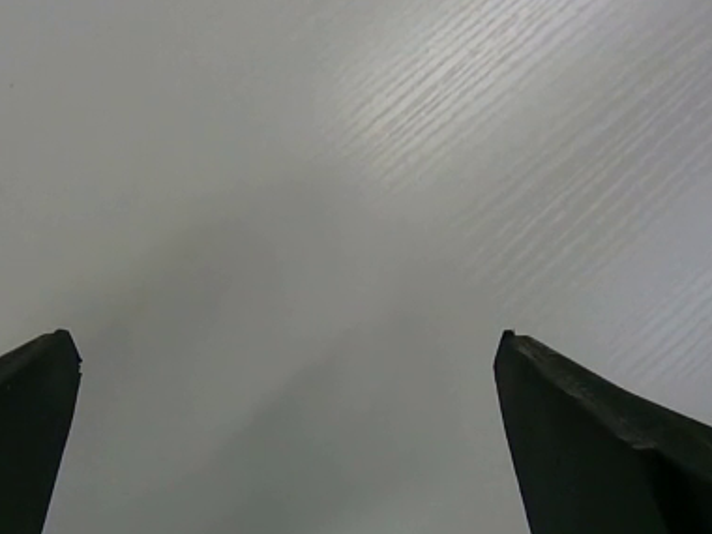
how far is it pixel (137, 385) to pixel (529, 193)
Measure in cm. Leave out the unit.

17.0

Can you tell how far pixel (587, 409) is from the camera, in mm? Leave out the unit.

103

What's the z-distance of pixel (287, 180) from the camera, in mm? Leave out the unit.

280

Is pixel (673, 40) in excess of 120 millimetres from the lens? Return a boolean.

True

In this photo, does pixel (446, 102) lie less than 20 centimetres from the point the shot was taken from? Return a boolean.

False

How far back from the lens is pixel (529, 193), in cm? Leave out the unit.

28.4

